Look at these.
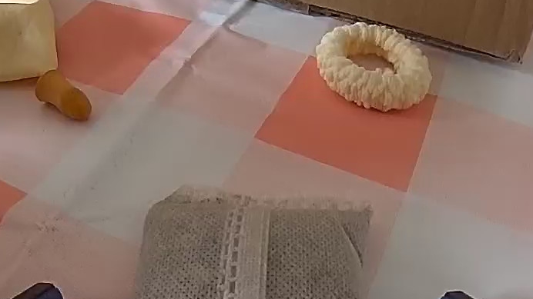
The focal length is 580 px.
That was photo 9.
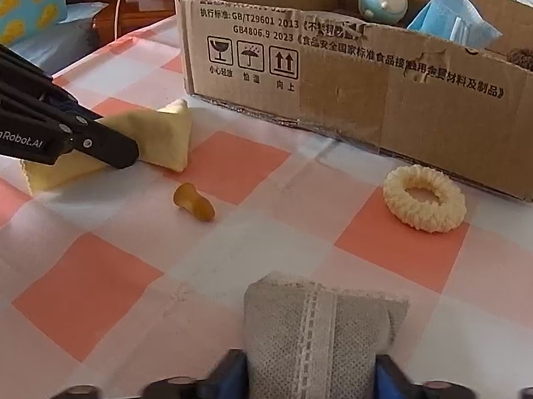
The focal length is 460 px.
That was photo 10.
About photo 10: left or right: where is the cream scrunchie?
right
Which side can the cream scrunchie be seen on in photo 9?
right
